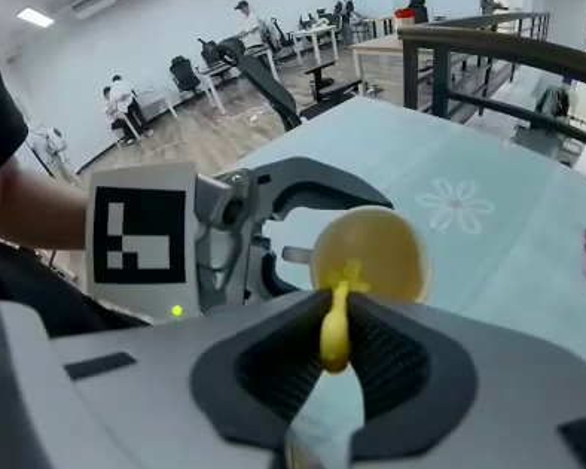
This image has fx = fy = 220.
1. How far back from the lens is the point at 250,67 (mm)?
1076
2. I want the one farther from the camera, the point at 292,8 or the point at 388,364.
point at 292,8
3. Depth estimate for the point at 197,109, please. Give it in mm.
3766
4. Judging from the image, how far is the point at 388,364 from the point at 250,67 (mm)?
1432
